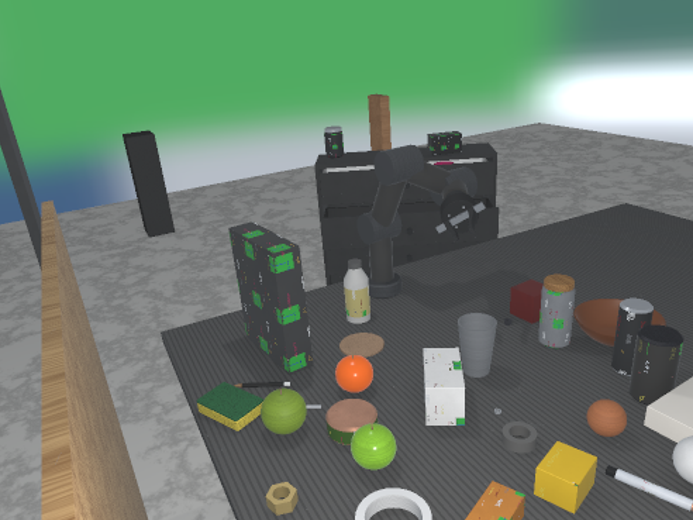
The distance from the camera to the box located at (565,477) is 74.5 centimeters.
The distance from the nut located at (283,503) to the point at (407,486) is 18.0 centimeters.
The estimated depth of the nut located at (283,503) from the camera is 77.7 centimeters.
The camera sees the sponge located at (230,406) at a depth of 98.1 centimeters.
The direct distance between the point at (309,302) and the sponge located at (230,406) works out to 45.5 centimeters.
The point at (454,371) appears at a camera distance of 94.4 centimeters.
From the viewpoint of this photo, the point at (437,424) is 93.3 centimeters away.
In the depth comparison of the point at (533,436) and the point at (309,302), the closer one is the point at (533,436).
